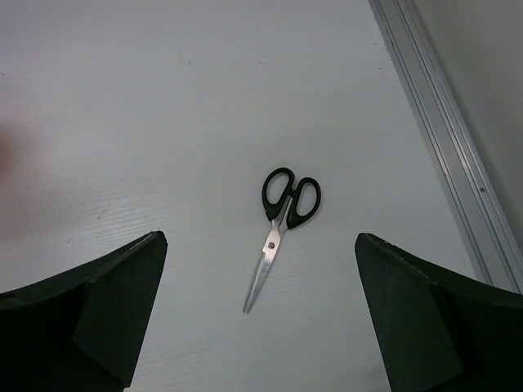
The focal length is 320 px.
> For alignment with the scissors seen at (283, 215), would you move the gripper left or right?
right
> Along the approach vector, what's the offset from the TCP to the scissors seen at (283, 215) (centimetres)?
12.9
